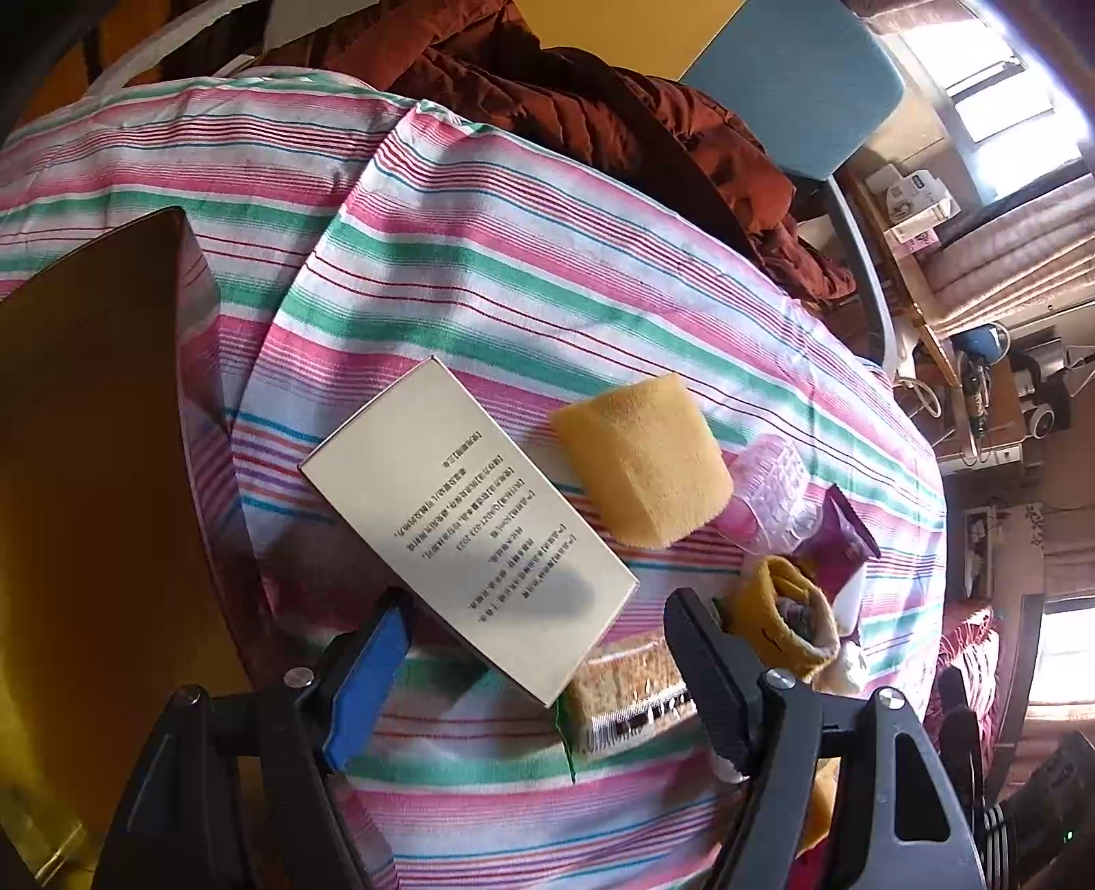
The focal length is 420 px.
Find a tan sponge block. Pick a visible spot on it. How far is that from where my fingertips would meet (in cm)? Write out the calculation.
Where the fingertips would meet: at (537, 588), depth ~ 13.1 cm
Tan sponge block: at (640, 446), depth ~ 16.0 cm
Ahead = object depth - fingertip depth = 16.0 - 13.1 = 2.9 cm
Right of the fingertips ~ 4.0 cm
Down from the fingertips ~ -4.7 cm
Total distance = sqrt(ahead**2 + right**2 + down**2) = sqrt(2.9**2 + 4.0**2 + (-4.7)**2) = 6.8 cm
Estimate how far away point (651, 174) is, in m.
0.288
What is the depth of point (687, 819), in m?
0.180
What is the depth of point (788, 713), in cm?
6.0
